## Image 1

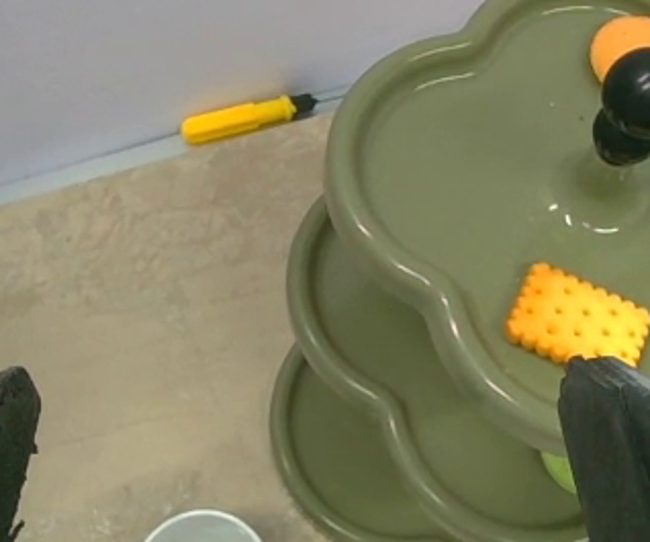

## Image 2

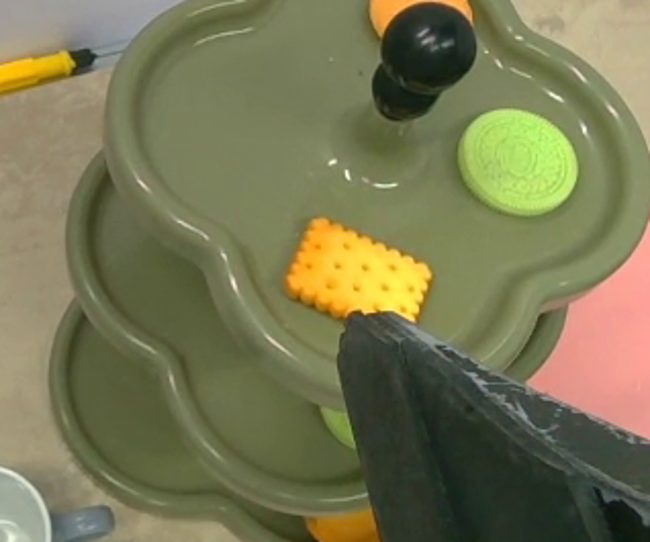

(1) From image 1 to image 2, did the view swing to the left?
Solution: no
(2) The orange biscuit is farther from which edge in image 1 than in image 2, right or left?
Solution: left
